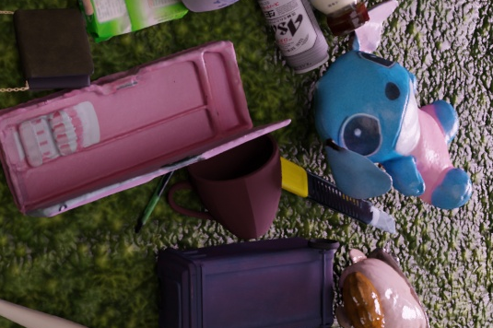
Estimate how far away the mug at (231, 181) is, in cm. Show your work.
Endpoints: (167, 191), (281, 191)
Actual span ≈ 10.9 cm
Span in the image = 281 − 167 = 114 px
Focal length ≈ 850 px
Distance = focal length × actual span ÷ span in the image = 850 × 10.9 ÷ 114 = 81.3 cm
